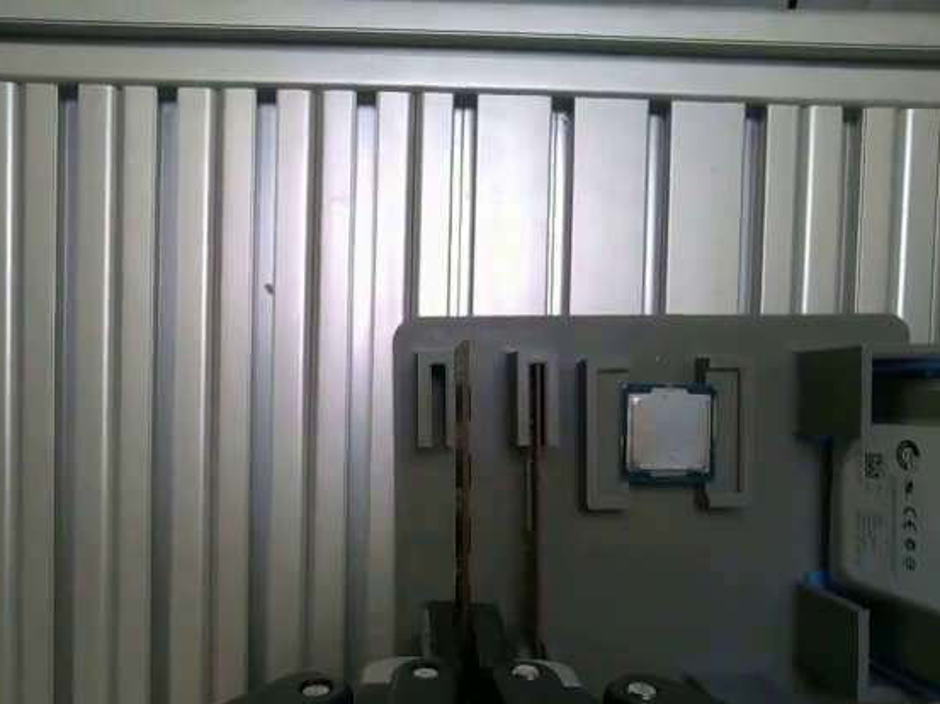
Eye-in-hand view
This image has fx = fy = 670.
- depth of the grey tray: 10.5in
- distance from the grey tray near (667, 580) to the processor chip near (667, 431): 2.4in
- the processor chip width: 1.4in
